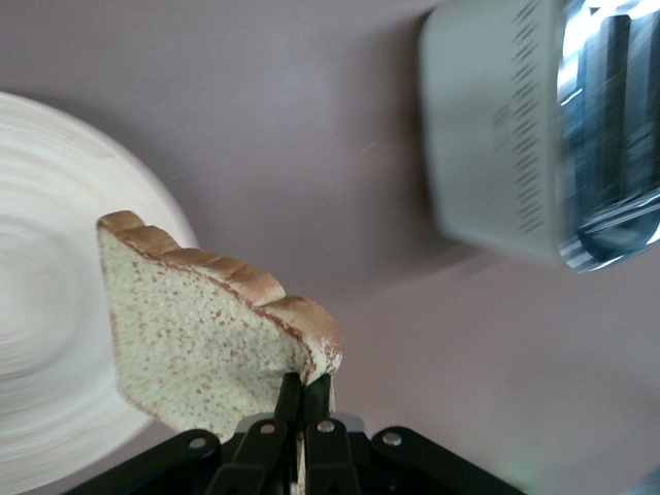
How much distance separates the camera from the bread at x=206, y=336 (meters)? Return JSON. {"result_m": 0.166}
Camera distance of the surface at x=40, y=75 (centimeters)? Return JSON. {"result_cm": 29.5}
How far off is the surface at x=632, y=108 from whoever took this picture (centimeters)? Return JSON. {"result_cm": 29.8}
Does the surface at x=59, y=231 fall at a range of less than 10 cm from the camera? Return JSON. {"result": false}
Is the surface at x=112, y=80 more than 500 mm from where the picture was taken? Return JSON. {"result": false}
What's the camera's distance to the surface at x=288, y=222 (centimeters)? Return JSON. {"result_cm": 39.6}
